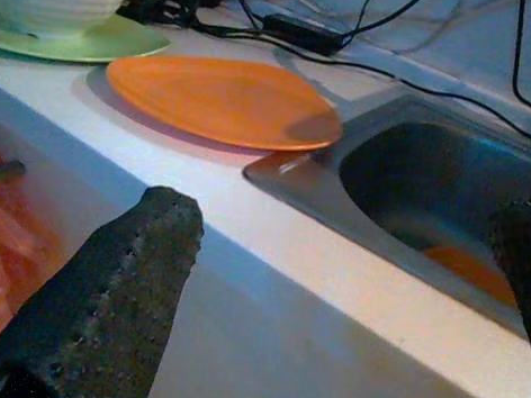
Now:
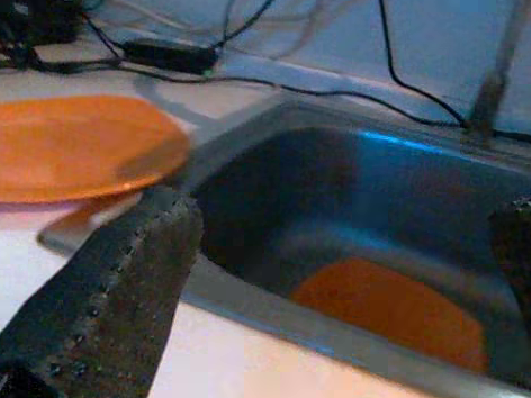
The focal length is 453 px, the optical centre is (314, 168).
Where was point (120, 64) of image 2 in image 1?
[261, 35]
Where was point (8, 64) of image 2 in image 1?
[175, 21]
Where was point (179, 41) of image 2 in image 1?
[310, 21]
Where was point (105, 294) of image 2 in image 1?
on the gripper
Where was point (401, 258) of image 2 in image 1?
[486, 256]
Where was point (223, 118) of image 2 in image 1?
[356, 102]
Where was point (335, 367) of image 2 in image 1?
[479, 320]
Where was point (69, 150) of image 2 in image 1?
[244, 106]
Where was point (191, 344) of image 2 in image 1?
[370, 278]
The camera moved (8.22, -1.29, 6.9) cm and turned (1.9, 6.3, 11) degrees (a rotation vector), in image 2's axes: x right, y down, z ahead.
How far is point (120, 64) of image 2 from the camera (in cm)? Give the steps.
Same point in image 1: (261, 35)
Lens distortion: small
Corrected for the turn = (261, 35) rotated by (-1.9, -6.3, -11) degrees = (187, 66)
Disparity in x = 187 − 120 = 67 px
Pixels from centre = 187 − 314 = -127 px
Depth = (focal length × move right − pixels from centre × move ahead) ÷ disparity = (453 × 8.22 − (-127) × 6.9) ÷ 67 = (3723.66 − (-876.3)) ÷ 67 = 4599.96 ÷ 67 = 68.7 cm
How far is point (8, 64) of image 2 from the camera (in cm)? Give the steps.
Same point in image 1: (175, 21)
Lens distortion: small
Corrected for the turn = (175, 21) rotated by (-1.9, -6.3, -11) degrees = (95, 66)
Disparity in x = 95 − 8 = 87 px
Pixels from centre = 95 − 314 = -219 px
Depth = (focal length × move right − pixels from centre × move ahead) ÷ disparity = (453 × 8.22 − (-219) × 6.9) ÷ 87 = (3723.66 − (-1511.1)) ÷ 87 = 5234.76 ÷ 87 = 60.2 cm
